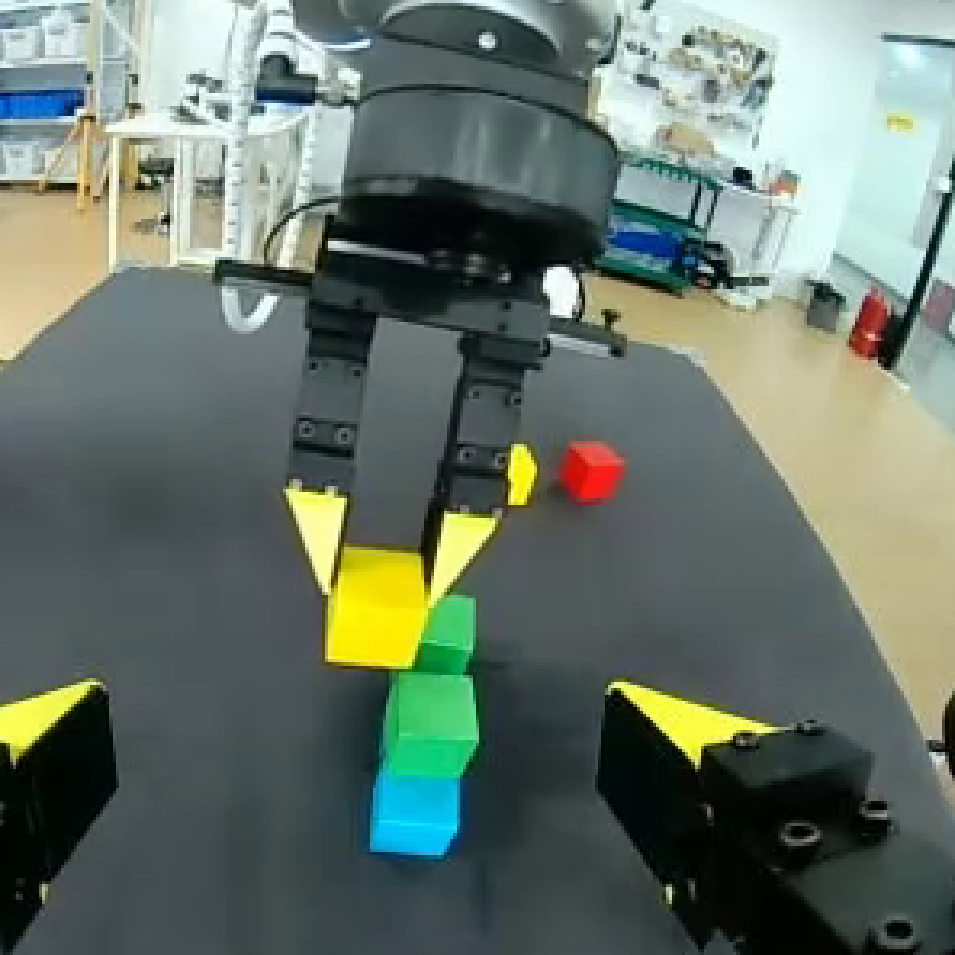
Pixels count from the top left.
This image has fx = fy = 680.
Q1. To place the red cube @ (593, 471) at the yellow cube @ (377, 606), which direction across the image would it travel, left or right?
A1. Left

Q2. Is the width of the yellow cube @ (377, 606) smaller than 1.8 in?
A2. Yes

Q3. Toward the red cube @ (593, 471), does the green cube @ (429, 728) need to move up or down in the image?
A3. Up

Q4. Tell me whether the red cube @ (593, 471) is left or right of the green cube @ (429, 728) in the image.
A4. Right

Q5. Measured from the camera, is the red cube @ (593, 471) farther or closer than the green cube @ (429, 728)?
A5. Farther

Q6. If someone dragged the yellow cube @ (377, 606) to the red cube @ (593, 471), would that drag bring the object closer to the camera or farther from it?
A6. Farther

